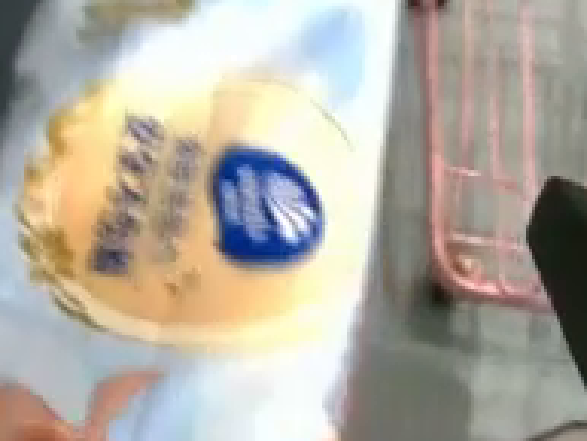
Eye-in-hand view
1. Judging from the image, how far is point (62,430) from point (202,226) in inches? Number only.
1.5
2. What's the depth of point (193,302) in this frame in inches? Number only.
6.0
3. Can you tell me whether point (62,430) or point (272,71) is closer to the camera?
point (62,430)
4. What's the z-distance of point (202,226) from the camera in inches? Number only.
6.2
5. Is point (223,147) more distant from the camera than 4 in? (Y/N)
Y
6. Work out how far point (217,114) is from point (193,302). Report lengths in inches. Number only.
1.3
7. How far does the camera sit from point (314,71) in inches? Number only.
6.9
